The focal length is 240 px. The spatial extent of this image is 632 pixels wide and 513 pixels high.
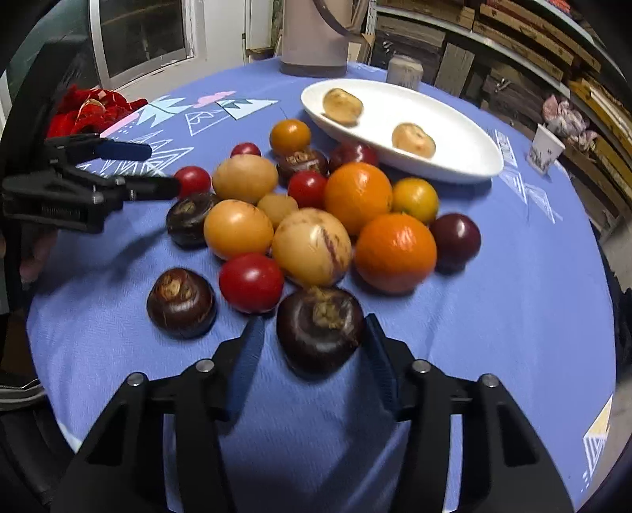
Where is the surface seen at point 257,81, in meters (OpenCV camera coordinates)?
(-0.110, -0.360, 0.385)

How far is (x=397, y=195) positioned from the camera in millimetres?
151

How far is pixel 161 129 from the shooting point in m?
0.266

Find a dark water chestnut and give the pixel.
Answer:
(320,330)

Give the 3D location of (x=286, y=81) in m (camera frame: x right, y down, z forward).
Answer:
(-0.051, -0.357, 0.387)

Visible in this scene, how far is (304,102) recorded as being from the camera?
0.216 meters

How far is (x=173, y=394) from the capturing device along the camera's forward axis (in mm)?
65

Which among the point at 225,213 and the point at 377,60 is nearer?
the point at 225,213

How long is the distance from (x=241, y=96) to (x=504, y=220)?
16.40 inches

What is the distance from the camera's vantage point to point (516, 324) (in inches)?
5.05

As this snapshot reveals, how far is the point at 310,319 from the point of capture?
4.36 inches

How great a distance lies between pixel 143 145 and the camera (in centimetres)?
17.2

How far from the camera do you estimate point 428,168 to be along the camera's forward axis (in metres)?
0.172

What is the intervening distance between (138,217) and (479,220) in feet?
1.003

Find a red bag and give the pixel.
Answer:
(91, 109)

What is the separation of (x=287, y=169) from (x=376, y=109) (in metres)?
0.217

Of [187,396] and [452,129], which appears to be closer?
[187,396]

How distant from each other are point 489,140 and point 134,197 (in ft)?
1.268
